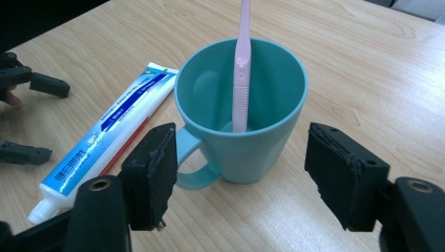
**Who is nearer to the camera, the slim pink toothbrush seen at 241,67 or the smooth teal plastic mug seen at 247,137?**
The smooth teal plastic mug.

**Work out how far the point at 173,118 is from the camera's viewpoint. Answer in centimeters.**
~26.3 cm.

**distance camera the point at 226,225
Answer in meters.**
~0.195 m.

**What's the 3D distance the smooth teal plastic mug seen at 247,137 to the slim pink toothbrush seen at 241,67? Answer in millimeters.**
~65 mm.

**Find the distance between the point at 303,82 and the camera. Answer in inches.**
~5.8 in.

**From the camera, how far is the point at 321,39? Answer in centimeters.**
~31.3 cm.

